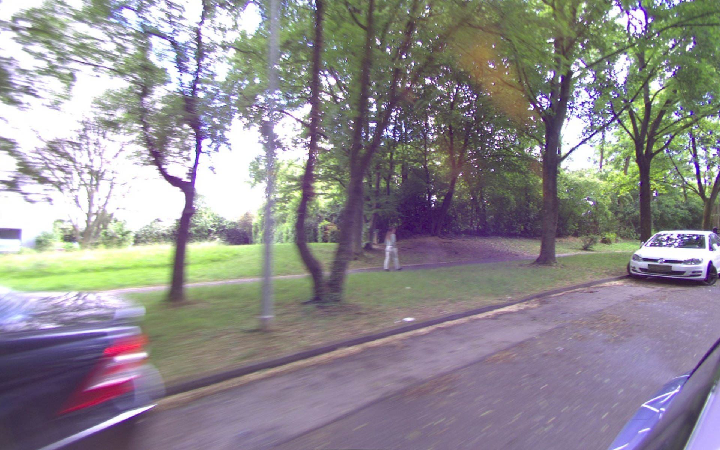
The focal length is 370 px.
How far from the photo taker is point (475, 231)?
90.4ft

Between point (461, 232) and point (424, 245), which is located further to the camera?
point (461, 232)

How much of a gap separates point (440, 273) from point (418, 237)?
13658 millimetres

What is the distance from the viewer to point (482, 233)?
27777 millimetres

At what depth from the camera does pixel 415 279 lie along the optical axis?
32.6 ft

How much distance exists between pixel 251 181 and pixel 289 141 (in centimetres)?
324

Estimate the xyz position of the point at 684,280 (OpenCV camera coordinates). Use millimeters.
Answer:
(9357, 1633, 10589)

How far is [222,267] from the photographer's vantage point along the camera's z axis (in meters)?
13.0

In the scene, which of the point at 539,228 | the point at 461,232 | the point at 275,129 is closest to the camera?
the point at 275,129

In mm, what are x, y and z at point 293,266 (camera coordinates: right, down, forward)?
(-2321, 1643, 14014)

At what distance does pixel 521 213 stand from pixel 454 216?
551 cm

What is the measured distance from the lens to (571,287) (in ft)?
29.3

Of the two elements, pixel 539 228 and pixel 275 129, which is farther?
pixel 539 228

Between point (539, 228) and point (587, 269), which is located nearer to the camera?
point (587, 269)

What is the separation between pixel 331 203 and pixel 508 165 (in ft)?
43.4

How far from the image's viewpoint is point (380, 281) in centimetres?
901

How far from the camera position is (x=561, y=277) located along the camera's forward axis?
10.1m

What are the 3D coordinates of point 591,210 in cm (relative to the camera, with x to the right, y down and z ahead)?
(2106, -83, 3313)

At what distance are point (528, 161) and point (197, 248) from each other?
19976 millimetres

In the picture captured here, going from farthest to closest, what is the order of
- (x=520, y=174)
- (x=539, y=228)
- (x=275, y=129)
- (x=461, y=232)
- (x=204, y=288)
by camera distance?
1. (x=539, y=228)
2. (x=461, y=232)
3. (x=520, y=174)
4. (x=204, y=288)
5. (x=275, y=129)

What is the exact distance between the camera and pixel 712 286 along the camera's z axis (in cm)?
952

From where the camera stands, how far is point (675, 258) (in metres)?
10.1

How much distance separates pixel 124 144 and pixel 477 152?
21.9 meters
